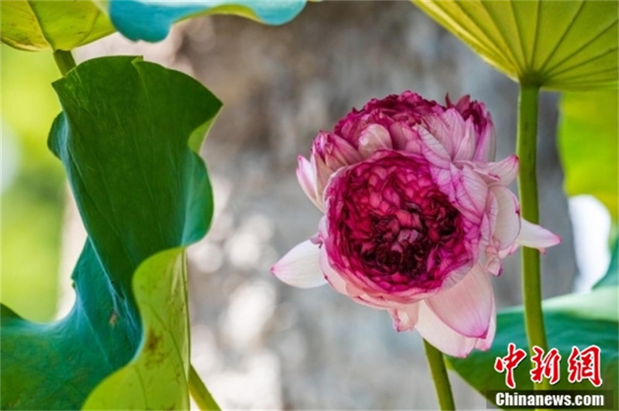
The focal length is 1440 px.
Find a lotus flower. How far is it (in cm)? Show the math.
Location: (413, 216)
Edge pixels: (367, 105), (471, 348)
Apparent size = sqrt((471 - 367)**2 + (348 - 105)**2) = 264 px
Real size ~ 14.3 cm
Depth = focal length * real size / apparent size = 1440 * 14.3 / 264 = 78.0 cm
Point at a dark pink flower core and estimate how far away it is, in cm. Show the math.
Location: (393, 224)
Edge pixels: (337, 173), (447, 275)
Apparent size = sqrt((447 - 337)**2 + (275 - 173)**2) = 150 px
Real size ~ 8.1 cm
Depth = focal length * real size / apparent size = 1440 * 8.1 / 150 = 77.8 cm
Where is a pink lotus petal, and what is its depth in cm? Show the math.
Location: (466, 304)
Edge pixels: (453, 328), (484, 272)
Apparent size = sqrt((484 - 453)**2 + (328 - 272)**2) = 64 px
Real size ~ 3.5 cm
Depth = focal length * real size / apparent size = 1440 * 3.5 / 64 = 78.8 cm
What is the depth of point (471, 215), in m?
0.768
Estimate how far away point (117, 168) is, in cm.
83.9
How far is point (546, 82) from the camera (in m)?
0.958
